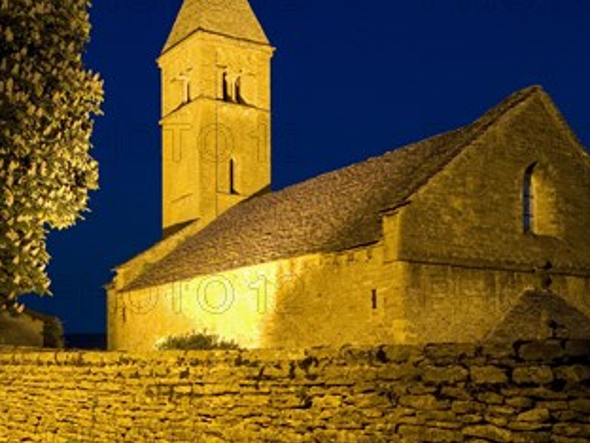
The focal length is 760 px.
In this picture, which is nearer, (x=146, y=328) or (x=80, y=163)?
(x=80, y=163)

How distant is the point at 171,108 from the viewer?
4296cm

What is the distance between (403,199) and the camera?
831 inches

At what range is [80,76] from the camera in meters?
20.3

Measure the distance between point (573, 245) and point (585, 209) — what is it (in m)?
1.30

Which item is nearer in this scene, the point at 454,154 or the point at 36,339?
the point at 454,154

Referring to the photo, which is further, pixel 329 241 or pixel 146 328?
pixel 146 328

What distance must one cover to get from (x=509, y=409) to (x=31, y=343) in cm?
2810

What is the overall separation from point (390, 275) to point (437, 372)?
46.1 feet

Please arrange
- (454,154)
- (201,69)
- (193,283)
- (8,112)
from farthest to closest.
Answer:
(201,69)
(193,283)
(454,154)
(8,112)

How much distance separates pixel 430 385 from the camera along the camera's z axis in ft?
23.2

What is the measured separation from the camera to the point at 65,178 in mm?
19685

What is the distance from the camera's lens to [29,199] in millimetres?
18737

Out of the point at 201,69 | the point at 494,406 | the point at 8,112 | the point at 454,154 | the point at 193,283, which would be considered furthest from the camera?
the point at 201,69

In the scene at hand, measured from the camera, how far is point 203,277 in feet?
96.0

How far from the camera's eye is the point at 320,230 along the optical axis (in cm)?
2518

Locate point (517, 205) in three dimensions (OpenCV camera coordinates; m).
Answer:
(6.55, -0.49, 23.20)

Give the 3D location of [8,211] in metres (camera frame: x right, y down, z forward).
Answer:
(-7.03, -0.25, 18.12)

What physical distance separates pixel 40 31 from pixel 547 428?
680 inches

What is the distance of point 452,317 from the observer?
21.5m

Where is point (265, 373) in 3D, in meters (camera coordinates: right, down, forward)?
(-0.33, 1.69, 8.48)

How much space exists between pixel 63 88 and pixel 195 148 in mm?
20234

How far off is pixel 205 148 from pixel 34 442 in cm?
2946
